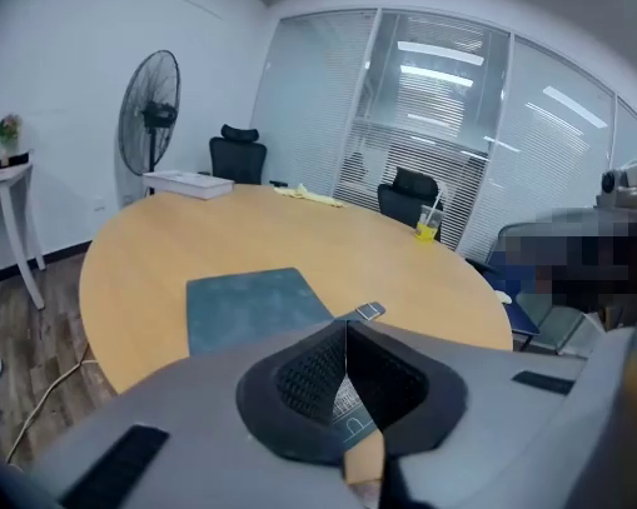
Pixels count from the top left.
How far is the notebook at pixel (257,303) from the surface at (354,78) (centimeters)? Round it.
Approximately 168 cm.

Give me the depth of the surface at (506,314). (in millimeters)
That's 273 mm.

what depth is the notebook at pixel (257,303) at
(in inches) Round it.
Estimated at 8 in.

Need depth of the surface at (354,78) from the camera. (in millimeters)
It's roughly 1064 mm from the lens.

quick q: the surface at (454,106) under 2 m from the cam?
yes

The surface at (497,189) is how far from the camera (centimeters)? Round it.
The camera is 89 cm from the surface at (497,189).

